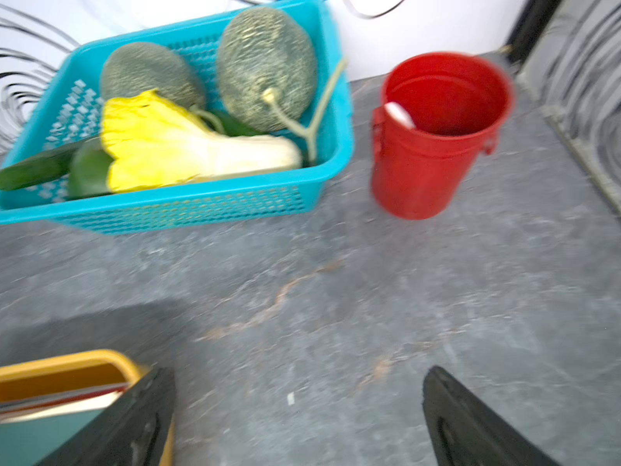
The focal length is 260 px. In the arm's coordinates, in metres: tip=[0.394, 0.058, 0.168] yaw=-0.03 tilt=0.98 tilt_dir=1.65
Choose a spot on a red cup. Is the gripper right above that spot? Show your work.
Red cup: pixel (424, 178)
Going straight down, the gripper lands at: (328, 384)
Gap right in the picture ≈ 0.096 m
Gap up in the picture ≈ 0.152 m
Picture right, in the arm's axes = (cos(yaw), sin(yaw)) = (cos(-0.03), sin(-0.03)) = (1.000, -0.030)
Picture up, in the arm's axes = (-sin(yaw), cos(yaw)) = (0.030, 1.000)
Move = gap right × picture right + gap up × picture up = 0.096 × (1.000, -0.030) + 0.152 × (0.030, 1.000) = (0.101, 0.149) m
Goal = tip + move = (0.394, 0.058) + (0.101, 0.149) = (0.495, 0.207) m
Distance to move = √(0.101² + 0.149²) = 0.180 m
Lined up (within 0.02 m)? 0.180 ≥ 0.02, so no
